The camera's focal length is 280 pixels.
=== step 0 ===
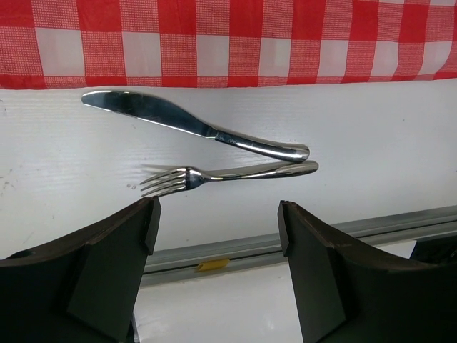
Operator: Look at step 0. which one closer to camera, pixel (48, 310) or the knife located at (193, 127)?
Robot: Pixel (48, 310) is nearer the lens.
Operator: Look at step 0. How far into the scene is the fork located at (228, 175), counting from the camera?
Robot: 0.293 meters from the camera.
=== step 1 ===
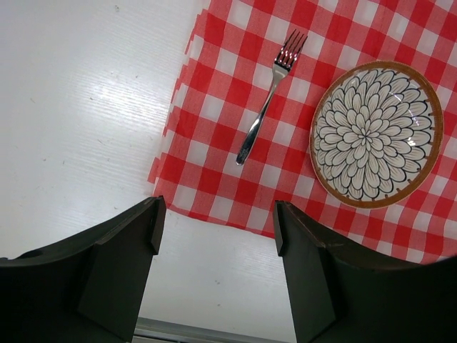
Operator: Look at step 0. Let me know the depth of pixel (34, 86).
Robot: 0.204 meters.
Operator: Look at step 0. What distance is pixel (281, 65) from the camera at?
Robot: Around 0.247 meters.
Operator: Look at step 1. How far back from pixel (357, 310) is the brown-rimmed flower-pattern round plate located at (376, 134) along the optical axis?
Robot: Around 0.358 meters, I think.
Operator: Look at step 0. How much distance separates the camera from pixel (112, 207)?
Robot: It's about 0.276 meters away.
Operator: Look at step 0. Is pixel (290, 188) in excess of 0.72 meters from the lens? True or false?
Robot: false
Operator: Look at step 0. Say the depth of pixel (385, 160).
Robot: 0.341 meters or so.
